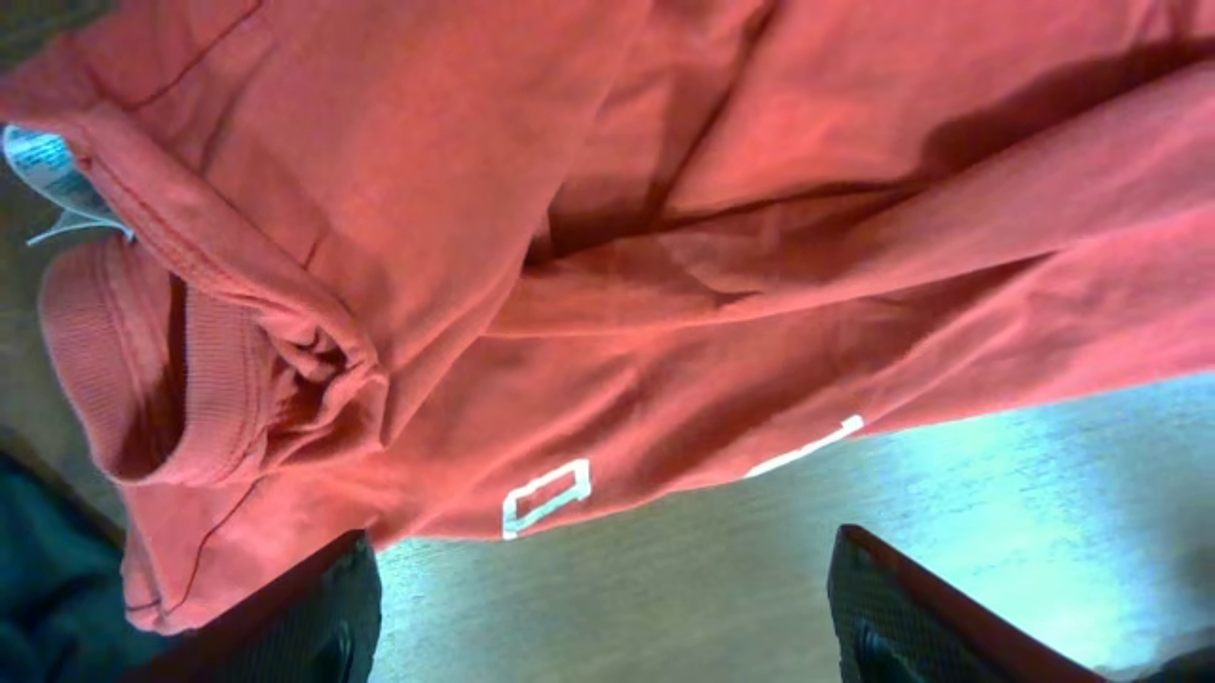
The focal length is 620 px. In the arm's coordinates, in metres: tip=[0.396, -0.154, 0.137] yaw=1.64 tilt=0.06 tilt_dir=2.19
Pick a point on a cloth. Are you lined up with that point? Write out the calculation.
Cloth: pixel (572, 247)
Going straight down, the gripper lands at: (587, 301)
Gap right in the image ≈ -0.004 m
Gap up in the image ≈ 0.012 m
Image right, in the arm's axes = (cos(yaw), sin(yaw)) = (cos(1.64), sin(1.64)) = (-0.069, 0.998)
Image up, in the arm's axes = (-sin(yaw), cos(yaw)) = (-0.998, -0.069)
Move = gap right × image right + gap up × image up = -0.004 × (-0.069, 0.998) + 0.012 × (-0.998, -0.069) = (-0.012, -0.005) m
Target = tip + move = (0.396, -0.154) + (-0.012, -0.005) = (0.384, -0.159) m
Length of the move = √((-0.012)² + (-0.005)²) = 0.013 m
Lined up (within 0.02 m)? 0.013 < 0.02, so yes
